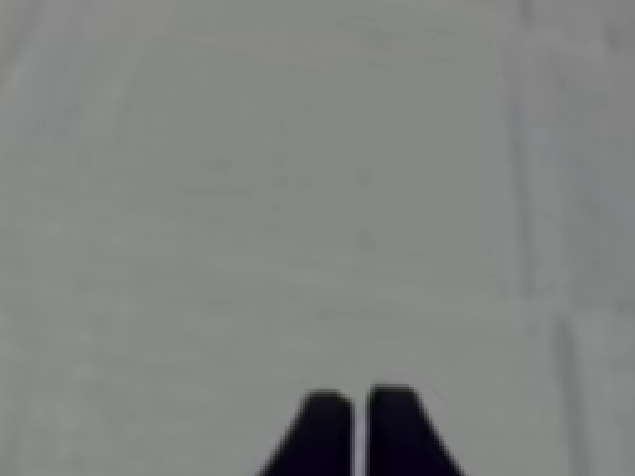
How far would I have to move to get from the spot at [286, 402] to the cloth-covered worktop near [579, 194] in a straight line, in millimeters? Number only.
166
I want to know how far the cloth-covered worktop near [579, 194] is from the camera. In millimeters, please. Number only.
395
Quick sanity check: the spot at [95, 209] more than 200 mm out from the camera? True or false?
True.
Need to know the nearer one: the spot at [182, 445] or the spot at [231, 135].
spot at [182, 445]
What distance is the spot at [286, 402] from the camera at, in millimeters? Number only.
304
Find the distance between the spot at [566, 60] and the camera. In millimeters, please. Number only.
459
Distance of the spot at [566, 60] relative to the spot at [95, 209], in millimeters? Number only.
244
